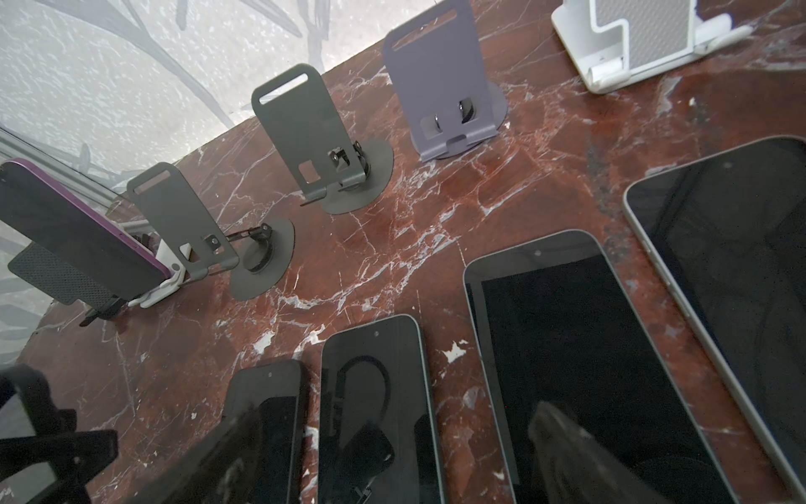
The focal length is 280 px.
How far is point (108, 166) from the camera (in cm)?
60.2
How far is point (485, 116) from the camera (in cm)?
20.3
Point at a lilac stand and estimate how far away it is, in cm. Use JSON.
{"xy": [435, 87], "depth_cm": 19.4}
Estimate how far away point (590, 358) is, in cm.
12.7
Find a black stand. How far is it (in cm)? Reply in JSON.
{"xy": [57, 275], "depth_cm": 33.5}
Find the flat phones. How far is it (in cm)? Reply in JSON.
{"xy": [370, 393], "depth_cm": 16.5}
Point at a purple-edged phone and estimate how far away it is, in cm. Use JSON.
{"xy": [79, 231], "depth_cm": 27.4}
